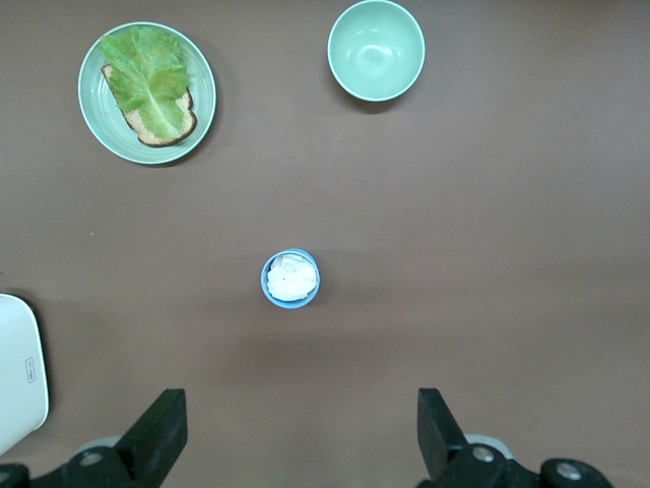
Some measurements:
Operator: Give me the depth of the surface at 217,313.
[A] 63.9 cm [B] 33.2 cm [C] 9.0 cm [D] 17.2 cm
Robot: A
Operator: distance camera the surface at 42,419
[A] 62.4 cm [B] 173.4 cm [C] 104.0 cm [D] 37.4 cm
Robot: A
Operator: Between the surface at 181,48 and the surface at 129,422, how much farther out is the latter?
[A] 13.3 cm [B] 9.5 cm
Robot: B
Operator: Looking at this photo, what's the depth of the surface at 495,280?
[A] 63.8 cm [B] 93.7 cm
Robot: A
